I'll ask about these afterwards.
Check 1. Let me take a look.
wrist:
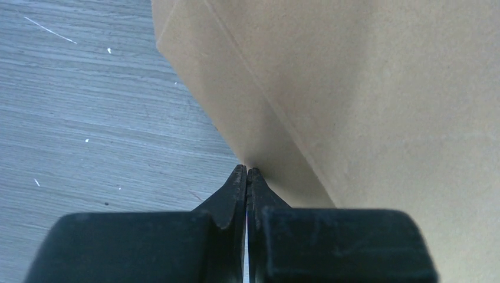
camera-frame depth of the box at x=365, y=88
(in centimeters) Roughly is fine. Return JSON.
{"value_cm": 13}
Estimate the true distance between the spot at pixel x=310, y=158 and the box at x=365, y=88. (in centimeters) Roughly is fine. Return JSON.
{"value_cm": 5}
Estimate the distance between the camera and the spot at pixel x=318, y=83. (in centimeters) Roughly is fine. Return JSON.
{"value_cm": 13}
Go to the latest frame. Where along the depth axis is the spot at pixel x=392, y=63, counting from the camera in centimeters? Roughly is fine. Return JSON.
{"value_cm": 13}
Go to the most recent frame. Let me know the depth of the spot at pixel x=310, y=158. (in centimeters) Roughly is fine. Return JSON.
{"value_cm": 15}
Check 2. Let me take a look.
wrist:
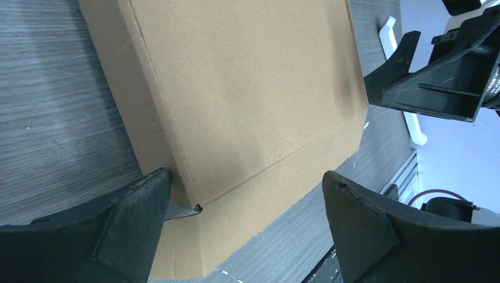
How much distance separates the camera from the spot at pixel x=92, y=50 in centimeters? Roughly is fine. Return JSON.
{"value_cm": 17}
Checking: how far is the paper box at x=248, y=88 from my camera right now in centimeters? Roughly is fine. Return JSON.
{"value_cm": 18}
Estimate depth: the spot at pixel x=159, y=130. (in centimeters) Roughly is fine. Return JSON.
{"value_cm": 14}
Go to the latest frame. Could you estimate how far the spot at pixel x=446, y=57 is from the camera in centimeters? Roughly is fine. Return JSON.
{"value_cm": 22}
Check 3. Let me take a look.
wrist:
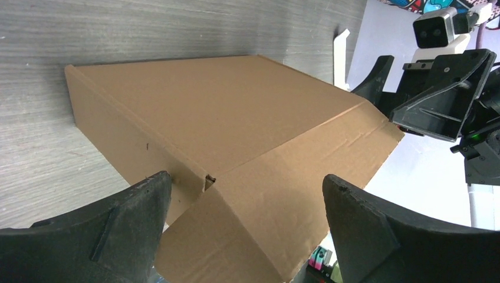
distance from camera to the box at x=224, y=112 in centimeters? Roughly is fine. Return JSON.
{"value_cm": 19}
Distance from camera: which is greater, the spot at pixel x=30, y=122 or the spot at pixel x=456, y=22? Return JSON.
{"value": "spot at pixel x=456, y=22"}
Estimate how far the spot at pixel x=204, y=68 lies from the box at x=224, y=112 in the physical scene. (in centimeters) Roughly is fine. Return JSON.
{"value_cm": 11}
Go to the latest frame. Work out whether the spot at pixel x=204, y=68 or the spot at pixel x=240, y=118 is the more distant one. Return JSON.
{"value": "spot at pixel x=204, y=68"}
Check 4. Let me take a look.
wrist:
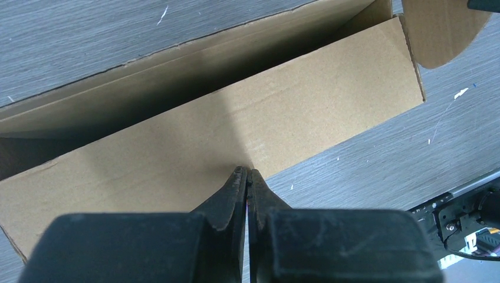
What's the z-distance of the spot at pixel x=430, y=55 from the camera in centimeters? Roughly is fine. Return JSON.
{"value_cm": 15}
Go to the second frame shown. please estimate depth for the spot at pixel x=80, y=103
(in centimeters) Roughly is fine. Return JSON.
{"value_cm": 17}
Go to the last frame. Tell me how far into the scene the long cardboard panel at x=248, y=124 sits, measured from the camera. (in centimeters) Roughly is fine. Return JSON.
{"value_cm": 15}
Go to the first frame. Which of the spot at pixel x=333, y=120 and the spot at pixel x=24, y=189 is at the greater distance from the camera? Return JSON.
{"value": "spot at pixel x=24, y=189"}
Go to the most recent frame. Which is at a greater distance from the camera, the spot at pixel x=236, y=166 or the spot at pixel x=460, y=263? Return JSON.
{"value": "spot at pixel x=460, y=263"}
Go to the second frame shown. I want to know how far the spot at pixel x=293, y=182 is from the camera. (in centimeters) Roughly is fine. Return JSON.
{"value_cm": 21}
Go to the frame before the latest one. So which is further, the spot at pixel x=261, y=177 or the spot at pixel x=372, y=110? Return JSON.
{"value": "spot at pixel x=372, y=110"}
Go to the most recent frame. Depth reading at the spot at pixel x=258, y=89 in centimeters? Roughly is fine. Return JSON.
{"value_cm": 14}
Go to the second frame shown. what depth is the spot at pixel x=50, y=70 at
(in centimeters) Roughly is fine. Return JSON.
{"value_cm": 16}
